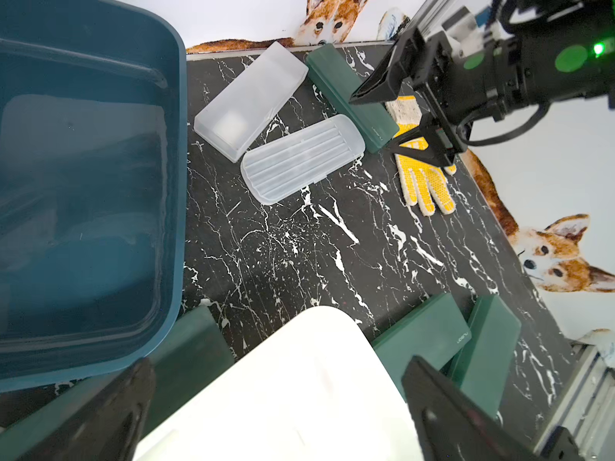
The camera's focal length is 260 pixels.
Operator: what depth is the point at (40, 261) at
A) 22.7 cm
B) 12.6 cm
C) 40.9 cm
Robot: A
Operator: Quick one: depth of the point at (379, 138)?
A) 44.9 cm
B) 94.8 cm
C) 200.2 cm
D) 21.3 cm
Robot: A
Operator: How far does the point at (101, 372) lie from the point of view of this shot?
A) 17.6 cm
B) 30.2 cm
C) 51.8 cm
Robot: A
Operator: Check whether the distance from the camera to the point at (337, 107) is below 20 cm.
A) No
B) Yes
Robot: A
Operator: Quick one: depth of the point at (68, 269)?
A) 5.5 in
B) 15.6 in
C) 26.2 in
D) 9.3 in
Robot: D
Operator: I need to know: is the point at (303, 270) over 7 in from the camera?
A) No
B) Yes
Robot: B
